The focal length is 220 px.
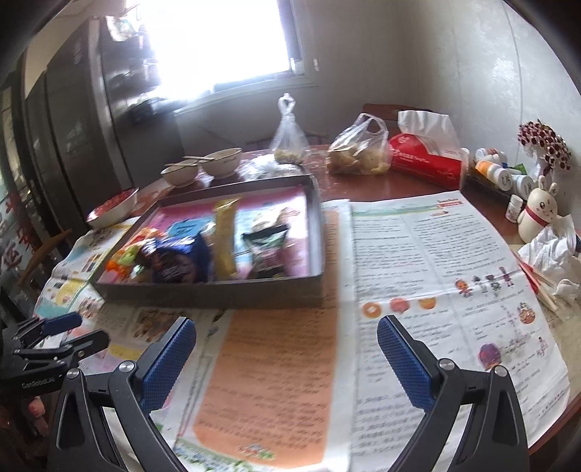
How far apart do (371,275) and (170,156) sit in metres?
1.335

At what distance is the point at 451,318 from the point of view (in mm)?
158

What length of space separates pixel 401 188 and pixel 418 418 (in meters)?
0.366

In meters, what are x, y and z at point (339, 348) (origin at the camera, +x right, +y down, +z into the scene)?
(0.040, 0.074, 0.162)

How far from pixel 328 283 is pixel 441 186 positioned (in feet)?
1.115

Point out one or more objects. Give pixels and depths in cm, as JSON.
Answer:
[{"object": "dark green pack", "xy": [267, 247], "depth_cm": 20.3}, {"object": "blue biscuit pack", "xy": [178, 261], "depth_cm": 19.3}, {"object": "red tissue pack", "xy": [425, 160], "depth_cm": 35.2}, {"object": "yellow bar", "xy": [225, 240], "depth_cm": 21.5}]

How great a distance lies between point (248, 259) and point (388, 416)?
0.192m

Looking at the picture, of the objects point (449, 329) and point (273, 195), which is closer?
point (449, 329)

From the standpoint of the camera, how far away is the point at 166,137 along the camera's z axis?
1.039 m

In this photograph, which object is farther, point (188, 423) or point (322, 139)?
point (322, 139)

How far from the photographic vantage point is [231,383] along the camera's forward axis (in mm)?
148

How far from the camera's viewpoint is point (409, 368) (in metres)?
0.071

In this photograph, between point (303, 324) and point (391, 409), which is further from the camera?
point (303, 324)

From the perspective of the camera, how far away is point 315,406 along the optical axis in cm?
12.8

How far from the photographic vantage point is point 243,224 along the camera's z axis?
0.303m

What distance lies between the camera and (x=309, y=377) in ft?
0.481

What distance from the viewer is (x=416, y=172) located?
379 millimetres

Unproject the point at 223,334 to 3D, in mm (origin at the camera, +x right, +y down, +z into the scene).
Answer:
(-58, 72, 185)
